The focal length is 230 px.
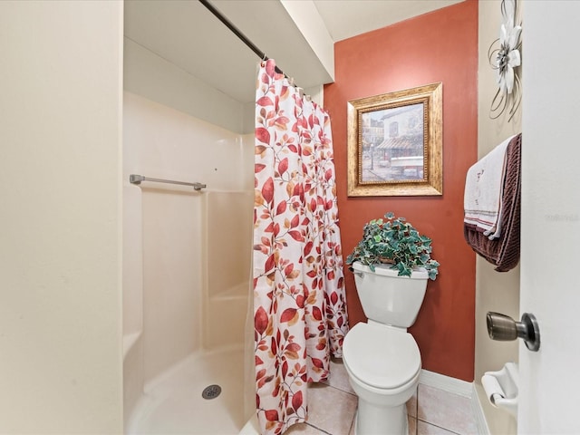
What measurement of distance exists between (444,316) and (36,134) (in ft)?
6.30

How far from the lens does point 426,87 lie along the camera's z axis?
1.44m

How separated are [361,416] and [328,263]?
810mm

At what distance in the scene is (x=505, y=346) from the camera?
892 millimetres

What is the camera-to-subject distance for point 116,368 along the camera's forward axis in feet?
1.54

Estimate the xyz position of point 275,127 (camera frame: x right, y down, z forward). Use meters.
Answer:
(-0.07, -0.45, 1.16)

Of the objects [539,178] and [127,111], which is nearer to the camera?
[539,178]

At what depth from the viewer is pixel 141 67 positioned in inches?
54.6

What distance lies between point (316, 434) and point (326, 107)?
2015mm

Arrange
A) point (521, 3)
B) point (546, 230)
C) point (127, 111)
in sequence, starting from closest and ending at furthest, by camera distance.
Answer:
point (546, 230)
point (521, 3)
point (127, 111)

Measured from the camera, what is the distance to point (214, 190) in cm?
190

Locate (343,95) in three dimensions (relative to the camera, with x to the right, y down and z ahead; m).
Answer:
(0.39, -0.89, 1.68)

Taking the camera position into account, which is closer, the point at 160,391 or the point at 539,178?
the point at 539,178

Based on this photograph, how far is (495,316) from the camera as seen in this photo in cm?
44

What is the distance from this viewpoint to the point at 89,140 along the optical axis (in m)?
0.43

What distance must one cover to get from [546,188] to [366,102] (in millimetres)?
1443

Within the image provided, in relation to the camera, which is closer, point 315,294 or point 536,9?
point 536,9

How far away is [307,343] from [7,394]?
4.27 ft

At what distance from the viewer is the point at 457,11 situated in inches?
54.1

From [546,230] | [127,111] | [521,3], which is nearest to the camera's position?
[546,230]

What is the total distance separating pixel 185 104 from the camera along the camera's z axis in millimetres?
1651

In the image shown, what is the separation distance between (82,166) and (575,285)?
79 cm

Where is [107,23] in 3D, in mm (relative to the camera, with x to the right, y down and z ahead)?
(-355, -377, 446)
